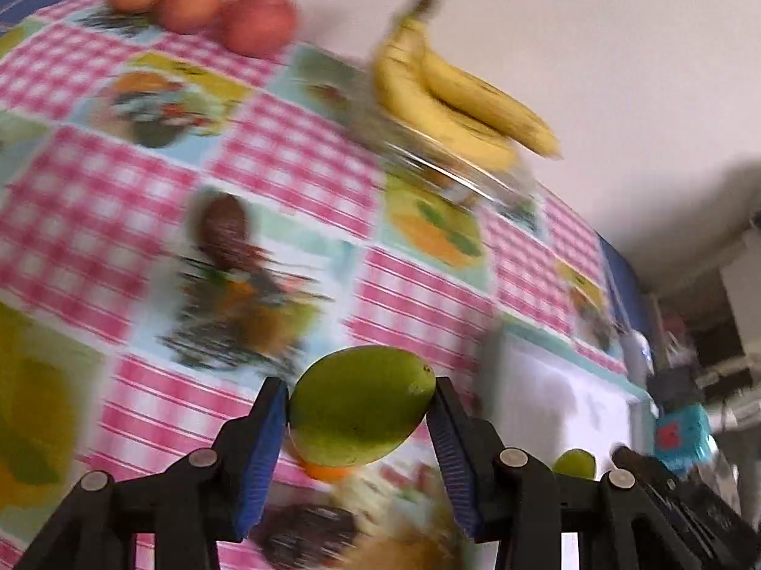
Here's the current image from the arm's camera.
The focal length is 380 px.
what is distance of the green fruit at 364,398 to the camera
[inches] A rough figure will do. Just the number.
4
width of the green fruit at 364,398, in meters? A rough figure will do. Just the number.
0.04
